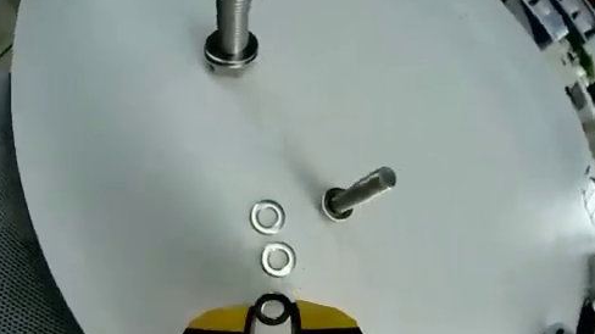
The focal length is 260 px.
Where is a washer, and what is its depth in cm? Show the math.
Position in the image: (265, 205)
Edge pixels: (250, 217), (284, 217)
Size in the image = 284 - 250 = 34 px
Physical size: about 1.9 cm
Distance from the camera = focal length * physical size / size in the image = 260 * 1.9 / 34 = 14.5 cm
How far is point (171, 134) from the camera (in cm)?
14.8
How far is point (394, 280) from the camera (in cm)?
13.9
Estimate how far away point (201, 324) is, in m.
0.084
